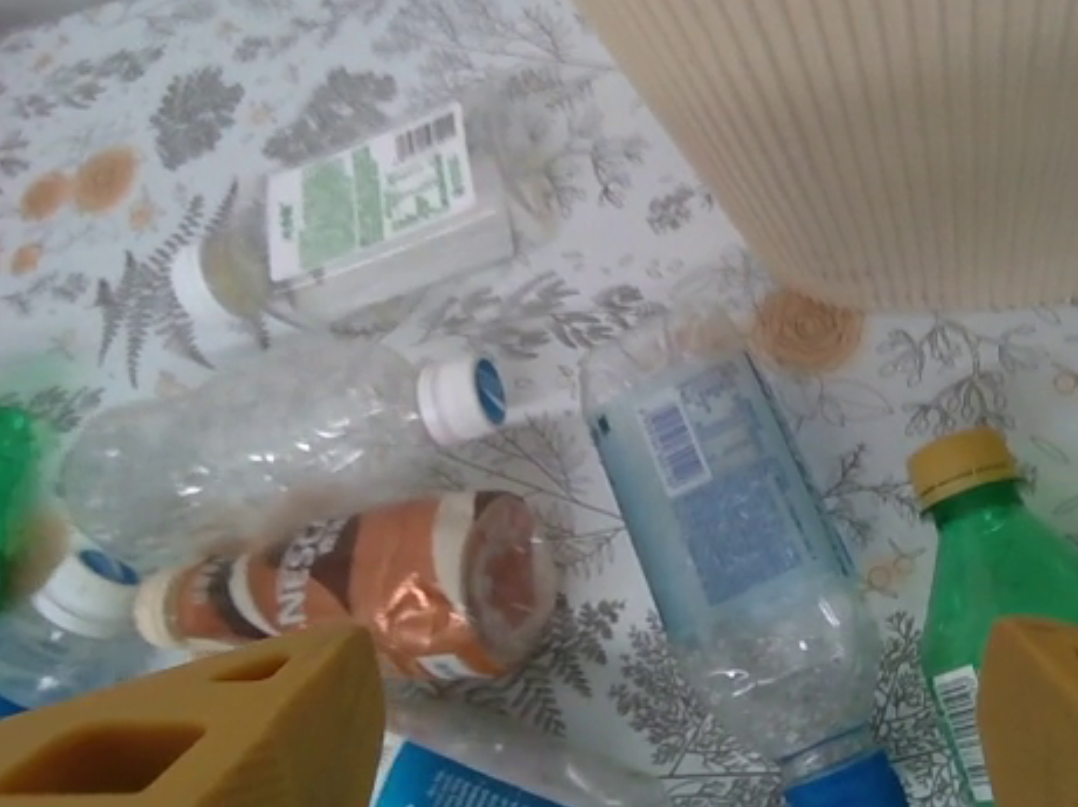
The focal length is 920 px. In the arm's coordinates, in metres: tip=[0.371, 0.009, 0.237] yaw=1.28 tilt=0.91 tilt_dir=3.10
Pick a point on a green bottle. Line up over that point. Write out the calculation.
Green bottle: pixel (1013, 590)
Spot straight below the gripper: (893, 709)
Error right in the image ≈ 0.039 m
Error up in the image ≈ 0.027 m
Image right, in the arm's axes = (cos(yaw), sin(yaw)) = (cos(1.28), sin(1.28)) = (0.287, 0.958)
Image up, in the arm's axes = (-sin(yaw), cos(yaw)) = (-0.958, 0.287)
Move = error right × image right + error up × image up = 0.039 × (0.287, 0.958) + 0.027 × (-0.958, 0.287) = (-0.015, 0.045) m
Goal = tip + move = (0.371, 0.009) + (-0.015, 0.045) = (0.356, 0.054) m
Length of the move = √((-0.015)² + 0.045²) = 0.047 m
Lined up before the move (within 0.02 m)? 0.047 ≥ 0.02, so no
